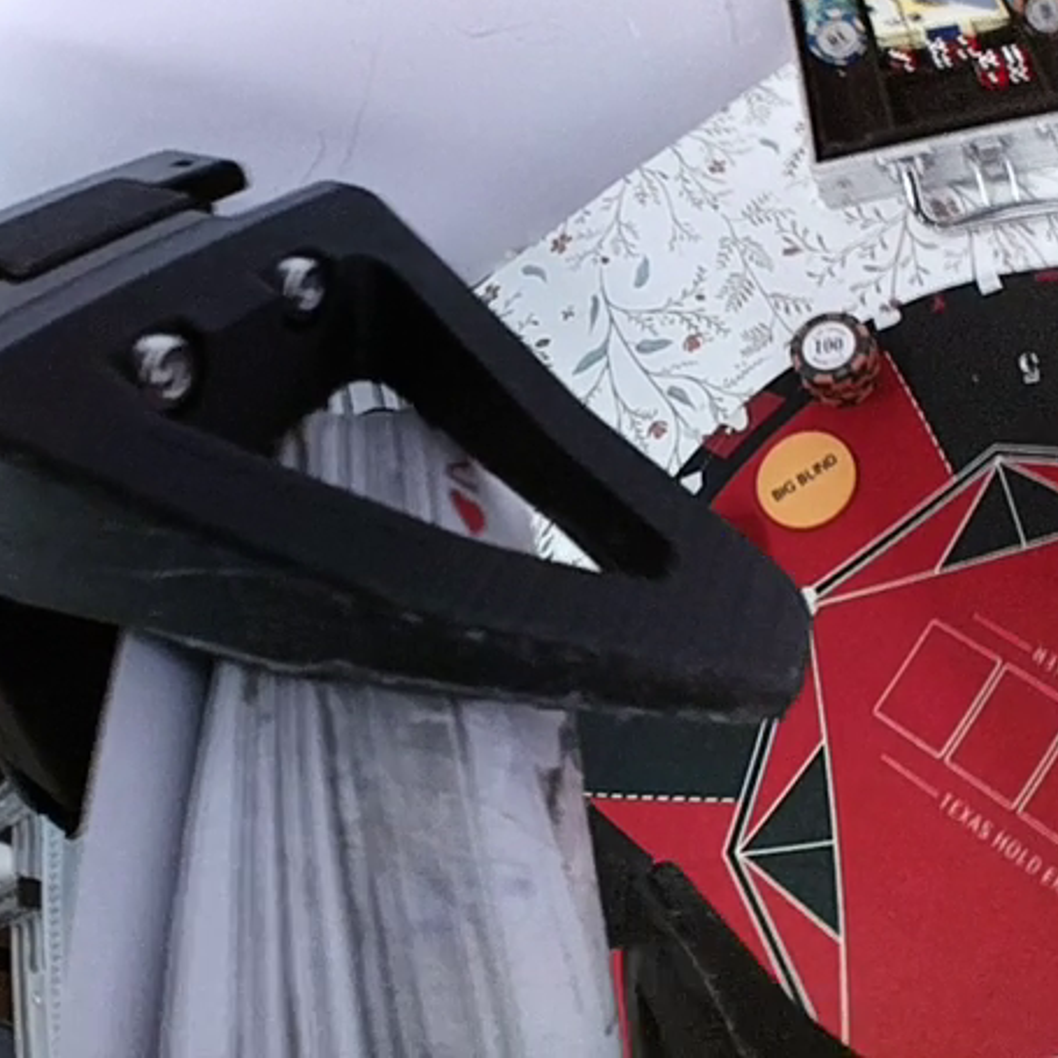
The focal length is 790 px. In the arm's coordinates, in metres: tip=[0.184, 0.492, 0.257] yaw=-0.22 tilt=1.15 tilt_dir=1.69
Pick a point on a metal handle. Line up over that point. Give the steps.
Metal handle: pixel (1021, 208)
Spot straight below the gripper: (474, 899)
Error right in the image ≈ 0.188 m
Error up in the image ≈ 0.291 m
Image right, in the arm's axes = (cos(yaw), sin(yaw)) = (cos(-0.22), sin(-0.22)) = (0.976, -0.218)
Image up, in the arm's axes = (-sin(yaw), cos(yaw)) = (0.218, 0.976)
Move = error right × image right + error up × image up = 0.188 × (0.976, -0.218) + 0.291 × (0.218, 0.976) = (0.247, 0.243) m
New position = tip + move = (0.184, 0.492) + (0.247, 0.243) = (0.431, 0.735) m
Distance to move = √(0.247² + 0.243²) = 0.346 m
Already lined up (within 0.02 m)? 0.346 ≥ 0.02, so no
